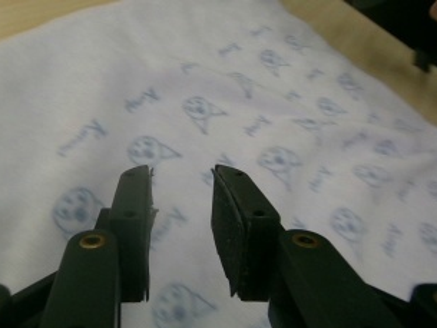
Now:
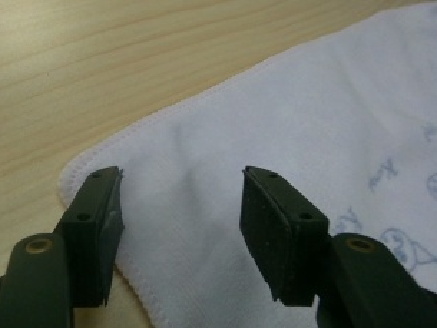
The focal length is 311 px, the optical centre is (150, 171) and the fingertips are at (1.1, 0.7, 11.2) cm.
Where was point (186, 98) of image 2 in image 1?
out of view
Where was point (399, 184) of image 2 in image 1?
[159, 106]
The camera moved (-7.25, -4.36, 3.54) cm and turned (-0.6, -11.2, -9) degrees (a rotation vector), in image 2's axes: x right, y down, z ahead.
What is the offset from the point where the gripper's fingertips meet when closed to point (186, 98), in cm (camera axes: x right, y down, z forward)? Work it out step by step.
Match in image 1: out of view, so can't triangulate
Depth: about 14.5 cm
Right of the camera = (x - centre x) * depth / focal length = (186 - 150) * 14.5 / 311 = 1.7 cm
Down from the camera = (y - centre y) * depth / focal length = (98 - 171) * 14.5 / 311 = -3.4 cm
Offset = (right, down, depth) - fingertips = (1.7, -3.4, 14.5) - (1.1, 0.7, 11.2) = (0.6, -4.1, 3.3) cm
Is that point where the fingertips would close? no
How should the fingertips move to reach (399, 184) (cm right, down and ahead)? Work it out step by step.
Match in image 1: (159, 106)
Lens distortion: small
Corrected for the turn = (159, 106) rotated by (0.6, 11.2, 9) degrees = (232, 108)
Disparity in x = 232 - 399 = -167 px
Pixels from centre = 232 - 150 = 82 px
Depth = (focal length * move right - pixels from centre * move ahead) / disparity = (311 * (-7.25) - 82 * 3.54) / (-167) = (-2254.75 - 290.28) / (-167) = -2545.03 / (-167) = 15.2 cm
Right of the camera = (x - centre x) * depth / focal length = (399 - 150) * 15.2 / 311 = 12.2 cm
Down from the camera = (y - centre y) * depth / focal length = (184 - 171) * 15.2 / 311 = 0.6 cm
Offset = (right, down, depth) - fingertips = (12.2, 0.6, 15.2) - (1.1, 0.7, 11.2) = (11.1, -0.1, 4.0) cm
Is that point where the fingertips would close? no
